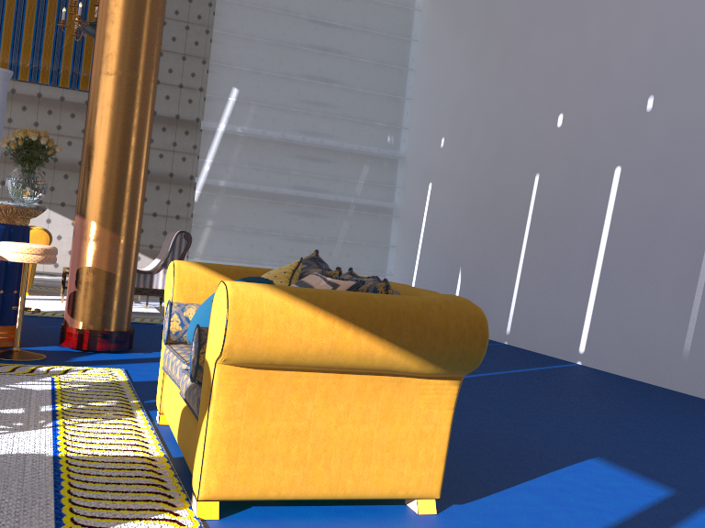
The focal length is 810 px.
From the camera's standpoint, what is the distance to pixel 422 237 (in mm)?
12812

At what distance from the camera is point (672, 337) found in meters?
7.56

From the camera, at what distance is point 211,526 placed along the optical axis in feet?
9.16

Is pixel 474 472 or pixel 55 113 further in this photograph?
pixel 55 113

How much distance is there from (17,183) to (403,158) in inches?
335

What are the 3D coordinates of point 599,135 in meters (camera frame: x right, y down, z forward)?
(2.71, -1.41, 8.84)

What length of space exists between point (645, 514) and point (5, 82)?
19.9 feet

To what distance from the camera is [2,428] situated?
148 inches

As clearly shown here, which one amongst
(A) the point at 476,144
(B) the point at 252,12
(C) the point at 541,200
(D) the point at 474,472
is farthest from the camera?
(B) the point at 252,12

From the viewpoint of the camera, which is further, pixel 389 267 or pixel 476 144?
pixel 389 267

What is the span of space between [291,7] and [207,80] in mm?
1782

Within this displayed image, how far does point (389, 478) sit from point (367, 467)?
0.34 ft

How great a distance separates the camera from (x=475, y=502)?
3.37 m

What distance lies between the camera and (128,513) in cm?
281

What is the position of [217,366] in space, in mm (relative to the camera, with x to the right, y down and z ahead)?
(-462, 349, 2802)

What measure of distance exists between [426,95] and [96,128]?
785 centimetres

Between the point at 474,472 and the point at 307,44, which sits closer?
the point at 474,472

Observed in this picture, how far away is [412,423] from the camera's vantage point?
121 inches

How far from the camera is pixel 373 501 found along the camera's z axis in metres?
3.24

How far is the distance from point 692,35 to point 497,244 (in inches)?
150

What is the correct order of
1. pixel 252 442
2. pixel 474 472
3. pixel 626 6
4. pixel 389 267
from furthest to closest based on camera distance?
pixel 389 267
pixel 626 6
pixel 474 472
pixel 252 442

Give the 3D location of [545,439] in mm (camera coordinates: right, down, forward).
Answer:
(1127, 1024, 4750)

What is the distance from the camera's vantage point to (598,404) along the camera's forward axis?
20.4ft
